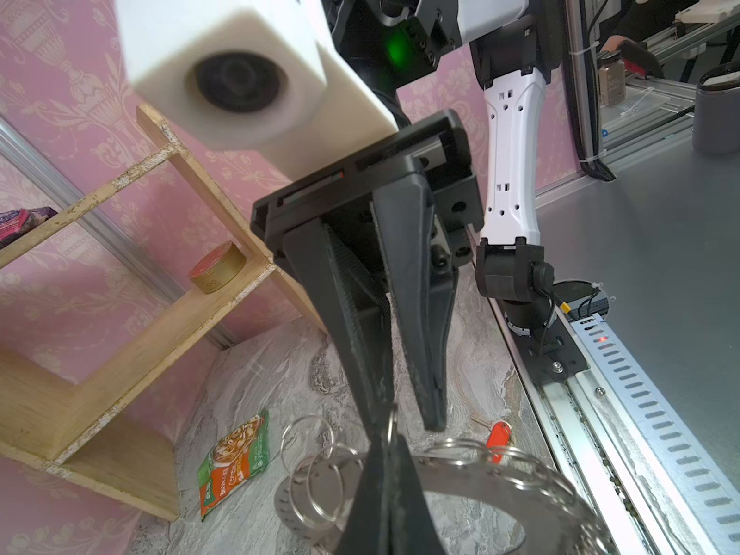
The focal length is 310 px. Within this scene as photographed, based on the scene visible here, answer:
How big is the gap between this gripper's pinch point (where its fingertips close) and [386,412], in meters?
0.01

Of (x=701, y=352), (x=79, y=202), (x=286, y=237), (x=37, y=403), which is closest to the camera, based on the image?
(x=286, y=237)

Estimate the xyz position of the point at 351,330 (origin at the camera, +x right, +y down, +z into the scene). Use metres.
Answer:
(-0.006, 0.017, 0.108)

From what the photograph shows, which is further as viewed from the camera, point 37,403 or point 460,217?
point 37,403

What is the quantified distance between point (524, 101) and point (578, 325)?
0.29 metres

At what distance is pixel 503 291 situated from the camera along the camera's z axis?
383mm

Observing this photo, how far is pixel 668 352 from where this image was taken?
34.4 centimetres

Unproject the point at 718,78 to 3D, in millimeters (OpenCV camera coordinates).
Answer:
(551, -293, 449)

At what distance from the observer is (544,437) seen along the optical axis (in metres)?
0.36

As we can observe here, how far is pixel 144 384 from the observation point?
0.49 m

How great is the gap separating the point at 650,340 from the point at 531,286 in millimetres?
160

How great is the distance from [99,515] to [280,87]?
797mm

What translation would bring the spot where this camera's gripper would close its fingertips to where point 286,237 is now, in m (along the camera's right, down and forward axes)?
(-0.039, -0.065, 0.034)

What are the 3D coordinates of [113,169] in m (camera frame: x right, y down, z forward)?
(-0.528, -0.210, 0.678)

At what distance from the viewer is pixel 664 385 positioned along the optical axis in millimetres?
326

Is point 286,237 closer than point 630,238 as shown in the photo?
Yes

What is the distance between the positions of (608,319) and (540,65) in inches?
12.48

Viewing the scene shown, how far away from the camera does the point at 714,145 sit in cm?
48.2

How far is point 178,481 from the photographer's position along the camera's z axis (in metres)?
0.62

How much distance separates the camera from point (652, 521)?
0.27 metres

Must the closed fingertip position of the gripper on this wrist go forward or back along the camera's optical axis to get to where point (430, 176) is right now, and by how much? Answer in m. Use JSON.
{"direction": "forward", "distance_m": 0.039}

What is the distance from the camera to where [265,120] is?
83 millimetres

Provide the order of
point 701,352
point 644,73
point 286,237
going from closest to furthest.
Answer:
1. point 286,237
2. point 701,352
3. point 644,73

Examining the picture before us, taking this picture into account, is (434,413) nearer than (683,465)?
Yes

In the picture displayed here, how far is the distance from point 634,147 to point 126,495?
108.5 cm

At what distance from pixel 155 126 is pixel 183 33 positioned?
478mm

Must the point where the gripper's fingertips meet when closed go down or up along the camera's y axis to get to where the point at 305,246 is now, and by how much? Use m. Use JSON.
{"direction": "up", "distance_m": 0.061}
